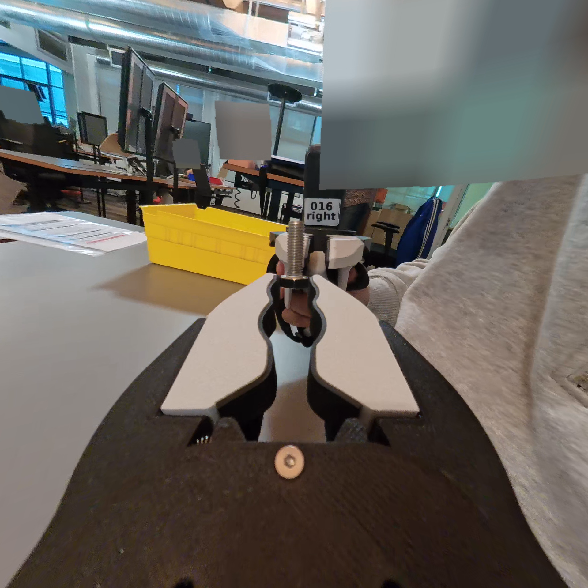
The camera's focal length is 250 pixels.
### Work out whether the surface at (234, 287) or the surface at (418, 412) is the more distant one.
It's the surface at (234, 287).

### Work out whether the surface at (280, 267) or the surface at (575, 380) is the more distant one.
It's the surface at (280, 267).

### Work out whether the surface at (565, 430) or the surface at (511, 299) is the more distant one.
It's the surface at (511, 299).

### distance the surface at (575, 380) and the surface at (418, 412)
roughly 0.158 metres

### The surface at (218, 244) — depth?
Roughly 0.437 metres.

